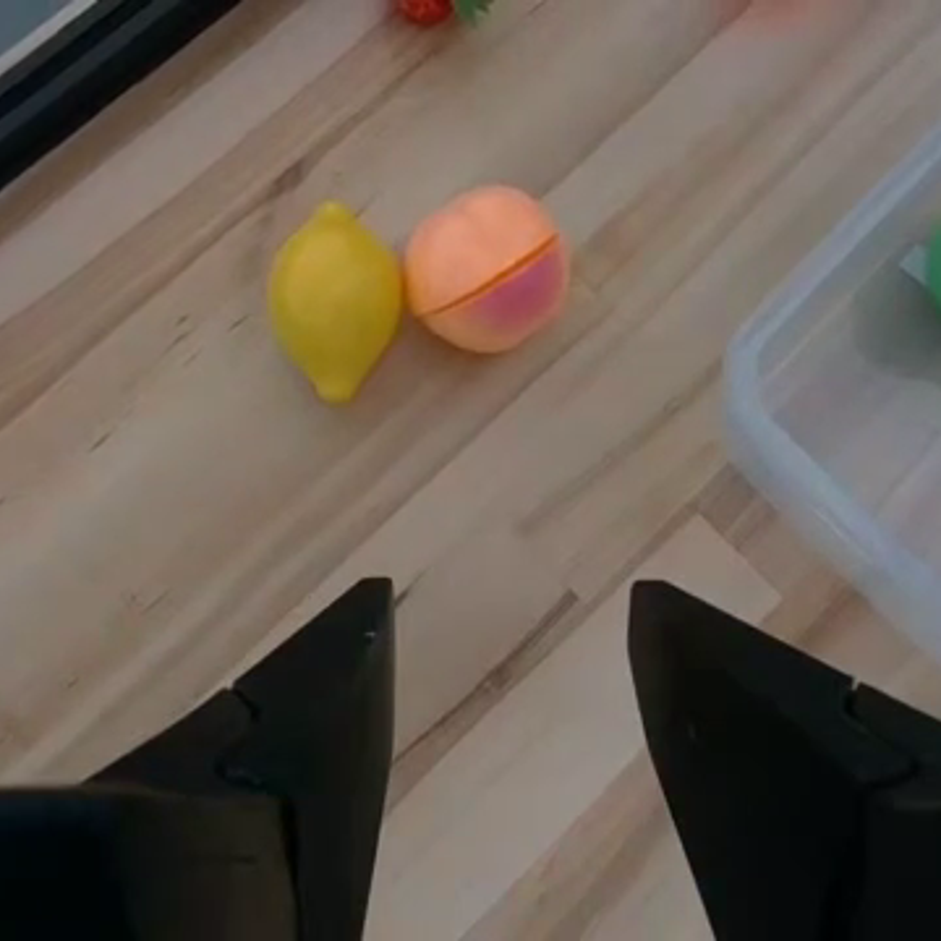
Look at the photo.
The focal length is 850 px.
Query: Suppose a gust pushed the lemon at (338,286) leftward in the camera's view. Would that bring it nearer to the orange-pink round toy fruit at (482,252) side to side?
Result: no
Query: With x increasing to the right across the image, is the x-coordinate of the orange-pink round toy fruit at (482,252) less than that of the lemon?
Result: no
